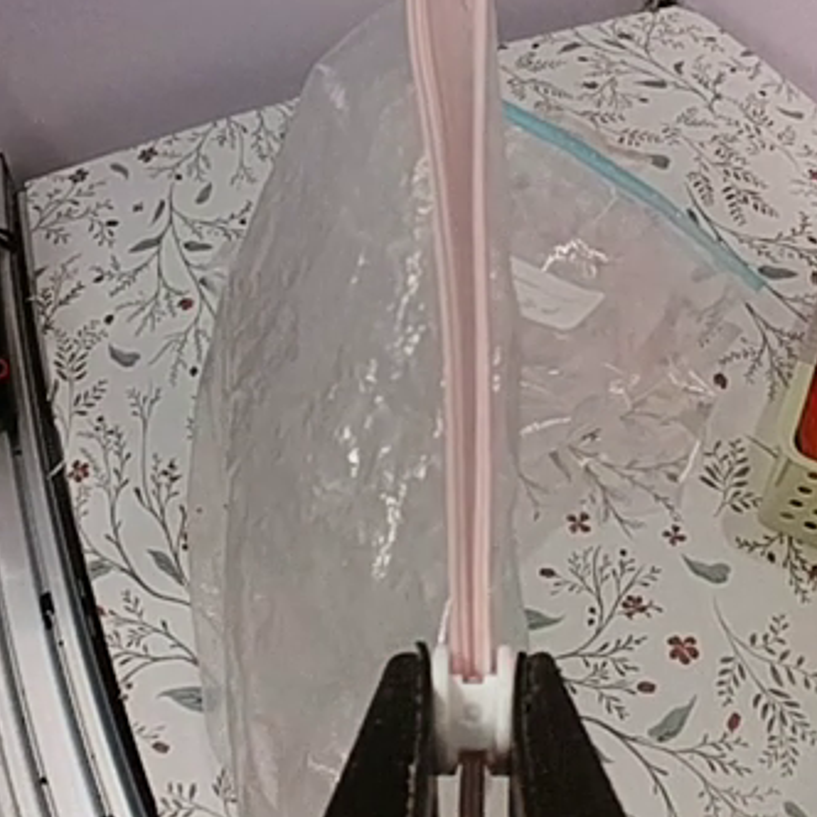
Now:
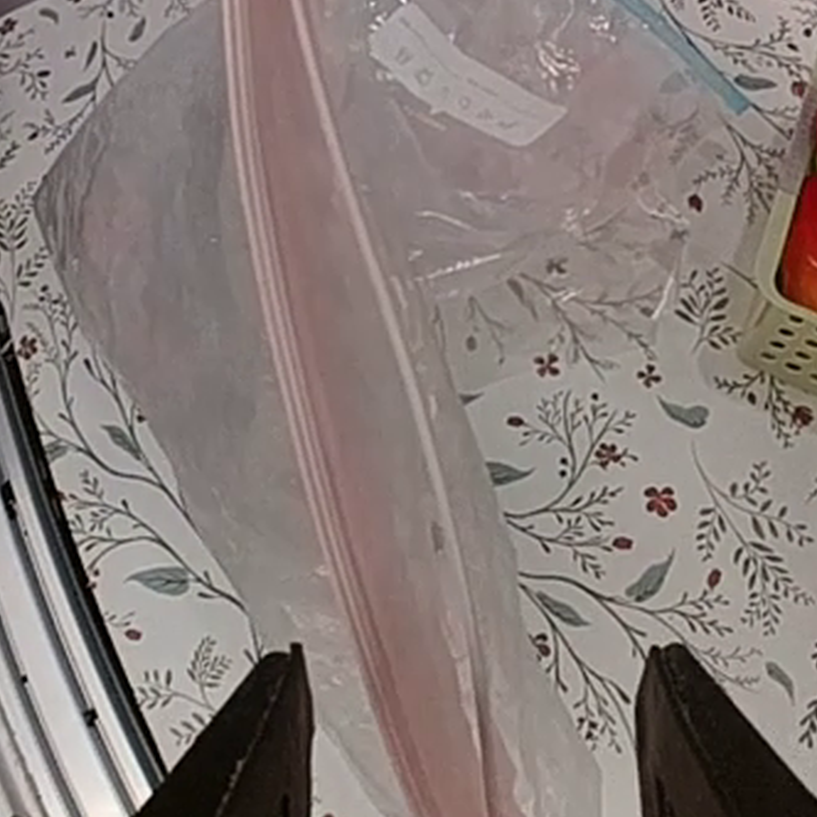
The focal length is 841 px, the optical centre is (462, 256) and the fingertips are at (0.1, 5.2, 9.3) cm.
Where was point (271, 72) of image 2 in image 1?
[456, 123]
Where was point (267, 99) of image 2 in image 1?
[453, 149]
